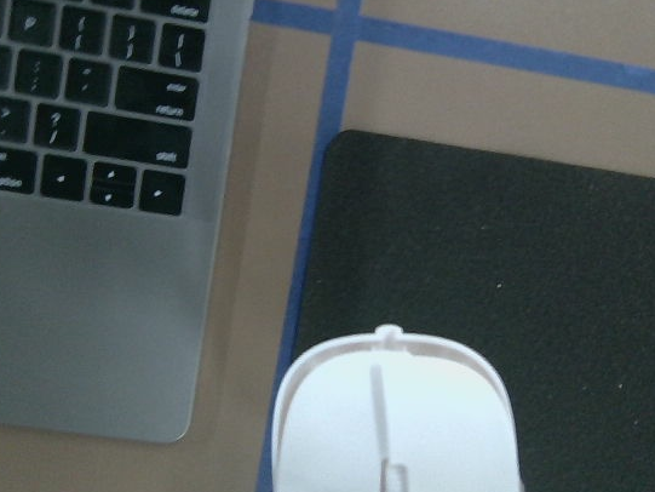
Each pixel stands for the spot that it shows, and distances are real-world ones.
Q: Based on this photo, what's the distance between the spot at (366, 177) and the spot at (110, 278)?
A: Around 116 mm
Q: What's the z-distance of the spot at (224, 28) from the camera?
A: Around 231 mm
Q: Need depth of the spot at (435, 219) from the camera.
A: Around 244 mm
